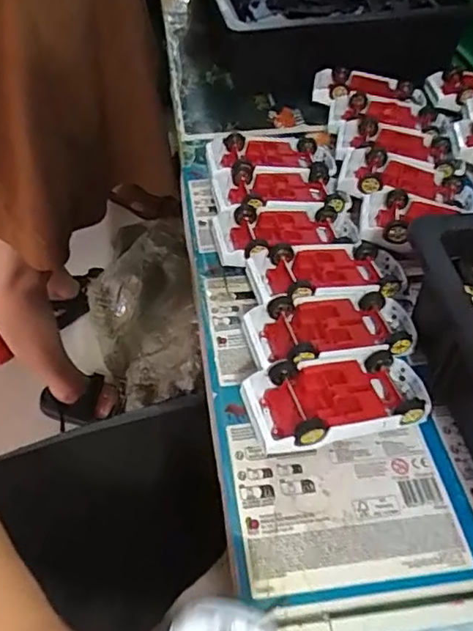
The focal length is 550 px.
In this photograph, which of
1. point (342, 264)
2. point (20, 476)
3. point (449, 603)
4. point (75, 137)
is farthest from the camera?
point (75, 137)

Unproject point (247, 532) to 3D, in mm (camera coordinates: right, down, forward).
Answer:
(6, 133, 342)

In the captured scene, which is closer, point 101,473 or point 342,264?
point 342,264

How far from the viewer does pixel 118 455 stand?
1.772 ft

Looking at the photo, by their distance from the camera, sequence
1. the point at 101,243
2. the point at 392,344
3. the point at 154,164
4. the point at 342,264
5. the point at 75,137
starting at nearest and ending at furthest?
the point at 392,344, the point at 342,264, the point at 75,137, the point at 154,164, the point at 101,243

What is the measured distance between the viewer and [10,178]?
668 mm

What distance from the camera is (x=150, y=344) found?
1.145 meters

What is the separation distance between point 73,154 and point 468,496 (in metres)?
0.560

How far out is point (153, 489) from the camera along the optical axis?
0.521 meters

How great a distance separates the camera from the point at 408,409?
1.212 ft

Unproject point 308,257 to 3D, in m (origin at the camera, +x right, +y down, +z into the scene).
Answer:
(0.059, -0.047, 0.446)

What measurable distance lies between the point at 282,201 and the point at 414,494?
10.28 inches

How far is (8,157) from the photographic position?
64.7 cm

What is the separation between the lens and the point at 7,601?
272 millimetres

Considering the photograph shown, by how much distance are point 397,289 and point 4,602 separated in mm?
342

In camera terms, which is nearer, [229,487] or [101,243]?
[229,487]

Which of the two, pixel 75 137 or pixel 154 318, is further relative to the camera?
pixel 154 318

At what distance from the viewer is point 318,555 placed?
1.098ft

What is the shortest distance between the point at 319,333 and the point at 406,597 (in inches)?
6.82

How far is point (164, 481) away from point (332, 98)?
45.7 centimetres

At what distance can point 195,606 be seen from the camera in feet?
0.803

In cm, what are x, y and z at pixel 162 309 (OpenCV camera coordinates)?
(-15.8, -1.3, 115.9)

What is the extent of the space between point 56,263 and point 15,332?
23.2cm
